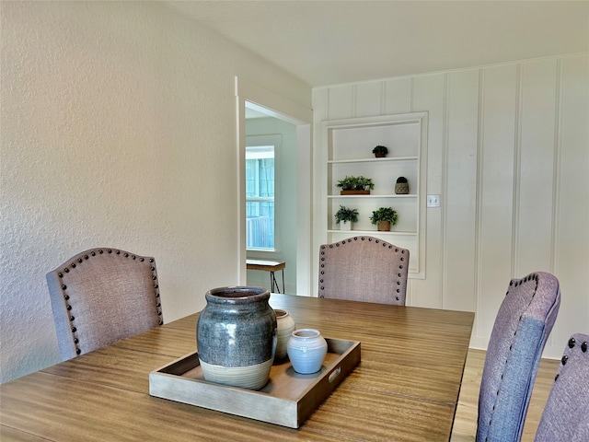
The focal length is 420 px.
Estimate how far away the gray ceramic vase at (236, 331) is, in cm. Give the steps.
Edge pixels: (236, 286), (236, 387)
Real span ≈ 20.7 cm
Span in the image = 387 - 286 = 101 px
Depth = focal length · real span / span in the image = 420 · 20.7 / 101 = 86.1 cm
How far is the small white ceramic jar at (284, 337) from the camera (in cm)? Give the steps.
Edge pixels: (283, 309), (284, 359)
Real span ≈ 12.6 cm
Span in the image = √((284 - 283)² + (359 - 309)²) = 50 px
Depth = focal length · real span / span in the image = 420 · 12.6 / 50 = 105.8 cm
